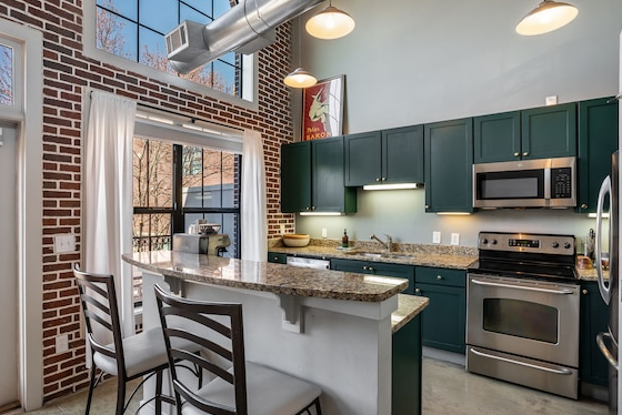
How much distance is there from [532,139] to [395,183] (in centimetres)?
127

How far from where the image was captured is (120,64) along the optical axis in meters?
2.91

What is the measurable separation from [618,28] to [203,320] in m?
4.03

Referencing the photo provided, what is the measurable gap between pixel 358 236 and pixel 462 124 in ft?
5.77

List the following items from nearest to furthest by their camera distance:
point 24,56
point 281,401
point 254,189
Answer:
1. point 281,401
2. point 24,56
3. point 254,189

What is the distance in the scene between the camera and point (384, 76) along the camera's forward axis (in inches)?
166

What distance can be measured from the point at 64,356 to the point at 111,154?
160cm

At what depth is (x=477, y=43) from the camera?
368 centimetres

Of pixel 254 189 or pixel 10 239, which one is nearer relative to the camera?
pixel 10 239

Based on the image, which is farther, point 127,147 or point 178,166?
point 178,166

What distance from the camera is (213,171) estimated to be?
394cm

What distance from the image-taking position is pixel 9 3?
2275 millimetres

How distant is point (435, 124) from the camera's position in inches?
139

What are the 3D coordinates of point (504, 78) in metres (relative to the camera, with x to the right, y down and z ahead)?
(1.92, -1.28, 3.53)

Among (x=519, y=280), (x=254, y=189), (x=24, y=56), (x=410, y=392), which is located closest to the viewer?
(x=410, y=392)

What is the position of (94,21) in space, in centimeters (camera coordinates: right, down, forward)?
(-175, -151, 275)

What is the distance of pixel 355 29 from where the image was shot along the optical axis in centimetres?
444

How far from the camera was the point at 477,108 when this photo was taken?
3645 millimetres

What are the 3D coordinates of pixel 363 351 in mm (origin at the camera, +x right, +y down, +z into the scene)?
(205, 563, 1344)

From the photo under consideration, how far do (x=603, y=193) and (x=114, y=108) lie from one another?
3.47m

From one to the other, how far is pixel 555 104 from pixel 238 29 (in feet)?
8.88

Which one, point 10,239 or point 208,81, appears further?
point 208,81

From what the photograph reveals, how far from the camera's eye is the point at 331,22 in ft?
8.13
